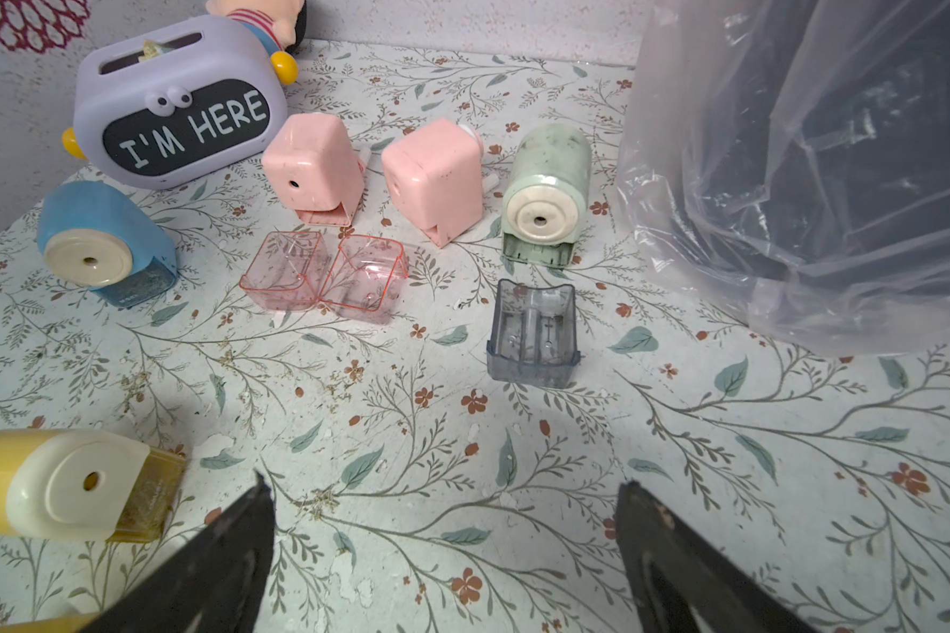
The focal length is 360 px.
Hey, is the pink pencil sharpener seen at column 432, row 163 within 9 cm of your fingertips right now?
no
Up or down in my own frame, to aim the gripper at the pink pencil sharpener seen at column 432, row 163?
up
